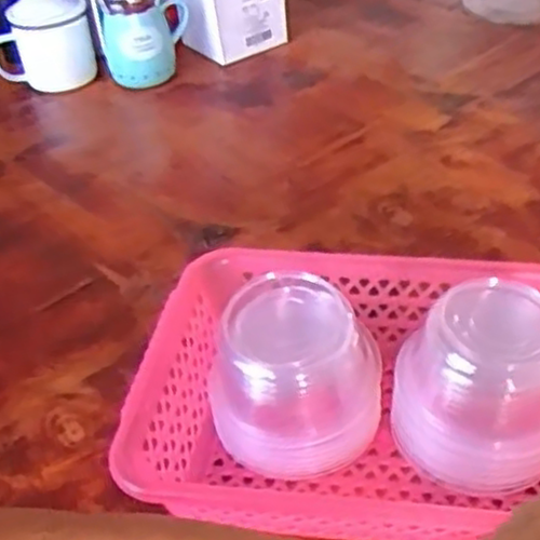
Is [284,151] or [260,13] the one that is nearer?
[284,151]

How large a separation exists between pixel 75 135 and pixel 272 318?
1.666 ft

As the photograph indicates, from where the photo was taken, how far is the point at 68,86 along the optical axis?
1059mm

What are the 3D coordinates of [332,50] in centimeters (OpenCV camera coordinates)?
(8.5, -30.0, 105.1)

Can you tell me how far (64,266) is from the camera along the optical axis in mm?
725

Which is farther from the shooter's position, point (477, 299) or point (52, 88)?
point (52, 88)

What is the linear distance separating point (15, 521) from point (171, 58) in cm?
74.6

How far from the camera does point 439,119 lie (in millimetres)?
880

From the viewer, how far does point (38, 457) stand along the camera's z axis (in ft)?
1.849

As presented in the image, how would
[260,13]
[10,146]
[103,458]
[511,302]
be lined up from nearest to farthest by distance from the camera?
[511,302]
[103,458]
[10,146]
[260,13]

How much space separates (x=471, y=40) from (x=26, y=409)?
76.8 centimetres

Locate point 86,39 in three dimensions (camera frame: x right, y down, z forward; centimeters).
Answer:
(-23.7, -30.0, 102.3)

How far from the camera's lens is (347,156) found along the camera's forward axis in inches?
32.86

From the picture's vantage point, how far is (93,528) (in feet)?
1.160

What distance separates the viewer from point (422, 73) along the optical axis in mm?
966

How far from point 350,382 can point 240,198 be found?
0.328 metres

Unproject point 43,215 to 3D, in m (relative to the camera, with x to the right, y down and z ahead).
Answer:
(-0.225, -0.055, 0.794)

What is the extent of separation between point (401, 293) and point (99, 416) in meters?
0.240

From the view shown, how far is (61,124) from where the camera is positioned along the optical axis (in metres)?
0.955

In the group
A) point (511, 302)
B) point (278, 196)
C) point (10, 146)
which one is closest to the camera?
point (511, 302)

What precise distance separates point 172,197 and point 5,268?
0.176 meters

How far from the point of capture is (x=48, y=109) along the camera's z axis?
0.987 m

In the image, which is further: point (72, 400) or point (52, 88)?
point (52, 88)
